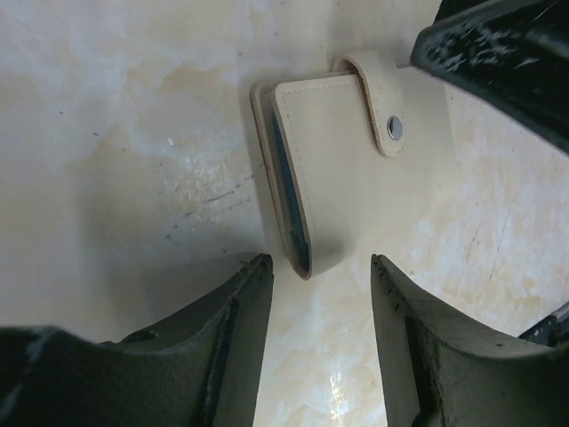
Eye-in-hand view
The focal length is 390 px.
quick check: the surface at (x=420, y=189) or the surface at (x=91, y=76) closer to cam?
surface at (x=91, y=76)

Work out how far the surface at (x=116, y=266) is from the camera's viewpoint. (Unit: cm) Roughly is fine. Number only.
12

which one closer to camera, the surface at (x=443, y=100) or the surface at (x=233, y=373)?
surface at (x=233, y=373)

Give the depth of the surface at (x=305, y=393) relative to the camera. (Unit: cm) Roughly is fine. Number only.
17

Camera distance of the surface at (x=392, y=295)? (Unit: cm) Roughly is fine. Number only.
10

Kindly provide the distance between the surface at (x=443, y=100) and the surface at (x=392, y=295). (Unit: cm) Roughly is fine. Number only.
13

What's the length of the vector from the surface at (x=305, y=393) to the surface at (x=233, y=373)? (Unit: cm) Roughly is fine. Number only.
10

Length of the straight line joining the surface at (x=116, y=266) and the surface at (x=420, y=189)? (Unit: cm) Roughly is fine. Number only.
13

